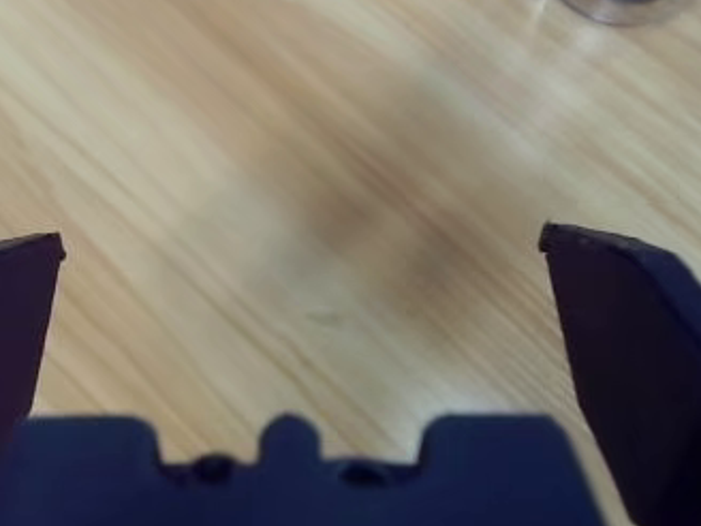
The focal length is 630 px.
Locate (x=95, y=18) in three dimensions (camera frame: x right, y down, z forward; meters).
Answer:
(-0.116, -0.111, 0.279)

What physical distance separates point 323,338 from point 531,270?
8.5 centimetres

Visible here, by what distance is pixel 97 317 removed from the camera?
0.848 feet

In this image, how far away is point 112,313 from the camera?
259 millimetres

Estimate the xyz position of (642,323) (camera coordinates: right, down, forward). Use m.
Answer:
(0.041, 0.009, 0.095)

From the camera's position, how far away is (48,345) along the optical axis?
25.8cm

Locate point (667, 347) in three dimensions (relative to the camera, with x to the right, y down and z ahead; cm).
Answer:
(4.2, 1.1, 8.8)

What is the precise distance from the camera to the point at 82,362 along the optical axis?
256mm

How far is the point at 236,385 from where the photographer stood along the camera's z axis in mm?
252

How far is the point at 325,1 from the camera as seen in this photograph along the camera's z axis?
10.85 inches

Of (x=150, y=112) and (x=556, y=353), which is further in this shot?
(x=150, y=112)

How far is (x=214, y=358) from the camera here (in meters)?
0.254

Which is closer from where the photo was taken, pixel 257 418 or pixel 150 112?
pixel 257 418

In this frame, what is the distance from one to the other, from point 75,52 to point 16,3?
41 mm

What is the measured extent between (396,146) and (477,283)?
6.5cm

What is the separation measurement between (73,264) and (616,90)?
234 mm

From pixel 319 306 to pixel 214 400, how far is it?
2.24 inches

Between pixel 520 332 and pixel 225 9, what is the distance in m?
0.185

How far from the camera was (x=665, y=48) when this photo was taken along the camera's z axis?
266mm

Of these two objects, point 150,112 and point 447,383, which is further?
point 150,112

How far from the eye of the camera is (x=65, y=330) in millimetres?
258
